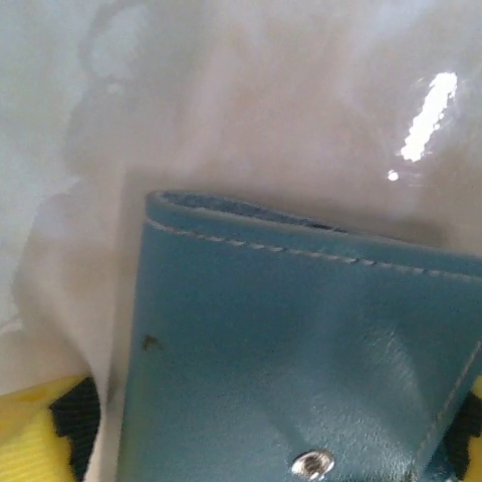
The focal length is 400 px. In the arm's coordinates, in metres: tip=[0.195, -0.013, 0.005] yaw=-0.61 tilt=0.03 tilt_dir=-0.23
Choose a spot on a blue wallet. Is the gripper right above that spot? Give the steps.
Blue wallet: at (318, 351)
Spot straight below the gripper: (270, 394)
Offset right in the picture: about 0.007 m
Offset up in the picture: about 0.026 m
Picture right, in the arm's axes = (cos(yaw), sin(yaw)) = (cos(-0.61), sin(-0.61)) = (0.820, -0.573)
Picture up, in the arm's axes = (-sin(yaw), cos(yaw)) = (0.573, 0.820)
Move = offset right * picture right + offset up * picture up = 0.007 * (0.820, -0.573) + 0.026 * (0.573, 0.820) = (0.021, 0.017) m
Goal = tip + move = (0.195, -0.013) + (0.021, 0.017) = (0.216, 0.004) m
Distance to move = sqrt(0.021^2 + 0.017^2) = 0.027 m
Lined up (within 0.02 m)? 0.027 >= 0.02, so no
